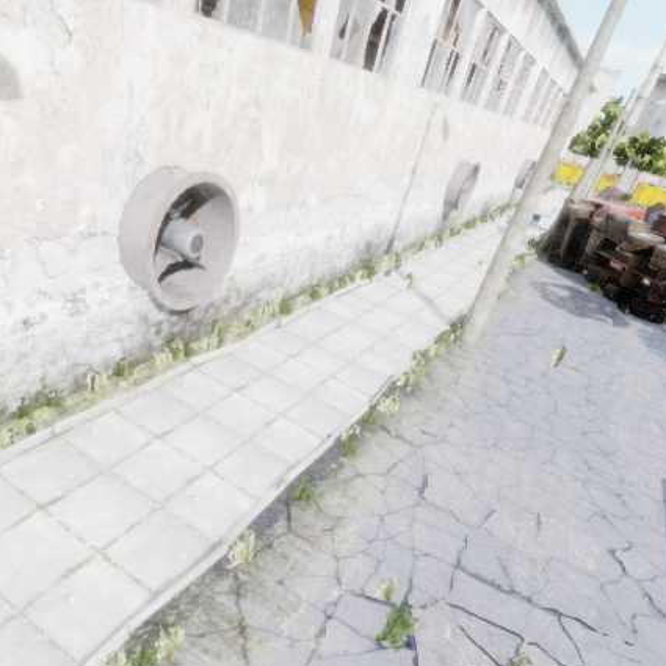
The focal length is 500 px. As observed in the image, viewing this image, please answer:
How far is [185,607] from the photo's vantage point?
5.08m

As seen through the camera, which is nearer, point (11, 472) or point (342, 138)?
point (11, 472)

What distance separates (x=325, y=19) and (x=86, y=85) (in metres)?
5.69

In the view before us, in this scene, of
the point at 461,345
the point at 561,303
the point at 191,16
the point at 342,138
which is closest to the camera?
the point at 191,16

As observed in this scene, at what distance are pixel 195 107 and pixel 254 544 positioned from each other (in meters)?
6.52

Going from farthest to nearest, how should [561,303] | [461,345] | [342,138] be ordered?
[561,303]
[461,345]
[342,138]

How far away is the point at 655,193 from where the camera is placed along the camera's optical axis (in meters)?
70.6

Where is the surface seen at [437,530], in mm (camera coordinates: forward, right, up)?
(7213, 1543, -2951)

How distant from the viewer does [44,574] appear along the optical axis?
4980 millimetres

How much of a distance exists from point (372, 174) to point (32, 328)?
10.9m

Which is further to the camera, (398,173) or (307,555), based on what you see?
(398,173)

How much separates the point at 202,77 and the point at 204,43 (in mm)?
429

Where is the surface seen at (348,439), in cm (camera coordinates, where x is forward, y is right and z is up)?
(822, 24, -181)

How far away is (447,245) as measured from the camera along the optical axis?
24187 mm

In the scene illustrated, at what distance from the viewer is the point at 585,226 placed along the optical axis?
82.3 feet

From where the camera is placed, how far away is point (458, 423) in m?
10.1

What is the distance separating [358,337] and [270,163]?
4.50m

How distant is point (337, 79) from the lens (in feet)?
37.8

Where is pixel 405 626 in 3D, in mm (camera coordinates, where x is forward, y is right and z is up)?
(5294, 806, -3298)

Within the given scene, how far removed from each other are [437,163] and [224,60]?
1352cm

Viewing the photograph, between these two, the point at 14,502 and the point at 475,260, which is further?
the point at 475,260

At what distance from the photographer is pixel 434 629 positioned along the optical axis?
5.57 meters

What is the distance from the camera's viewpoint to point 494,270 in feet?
43.4
